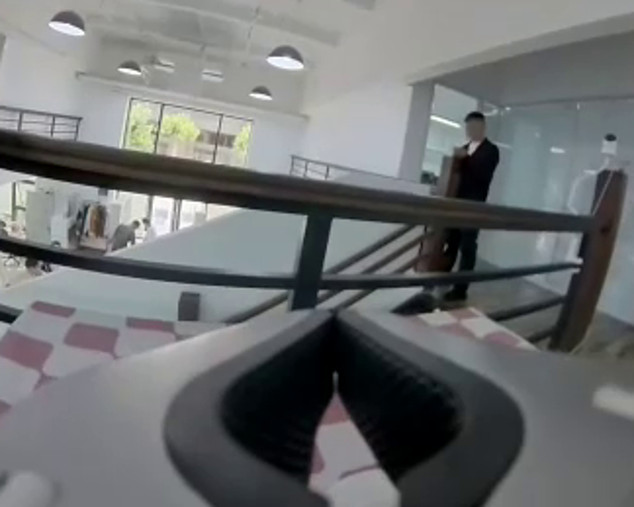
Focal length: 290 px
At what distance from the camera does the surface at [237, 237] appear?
197.7 cm.
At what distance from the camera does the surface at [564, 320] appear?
131.1 cm.
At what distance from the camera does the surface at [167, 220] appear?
536.2 cm.
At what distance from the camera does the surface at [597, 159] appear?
248.4 cm.
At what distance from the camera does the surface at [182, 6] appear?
338.2 cm.
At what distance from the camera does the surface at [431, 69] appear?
245.9 cm.
